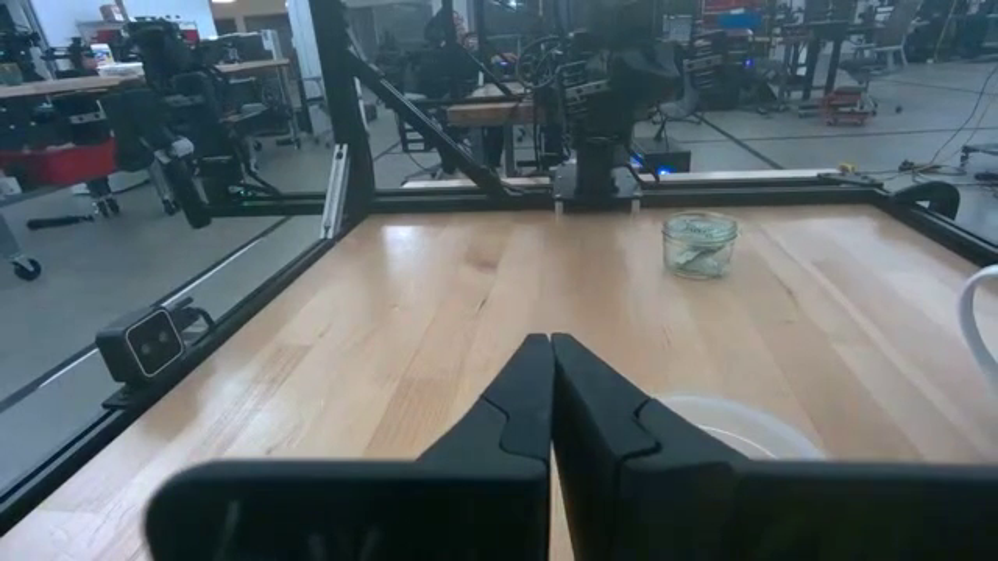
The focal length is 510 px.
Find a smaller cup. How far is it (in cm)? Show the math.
Pixel: (697, 246)
Edges: (663, 245), (733, 245)
Size in pixels = 733 - 663 = 70 px
Actual size ~ 6.7 cm
Distance = focal length * actual size / size in pixels = 510 * 6.7 / 70 = 48.8 cm
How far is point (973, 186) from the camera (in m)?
3.197
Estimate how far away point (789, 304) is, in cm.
45.1
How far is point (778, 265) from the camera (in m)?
0.525
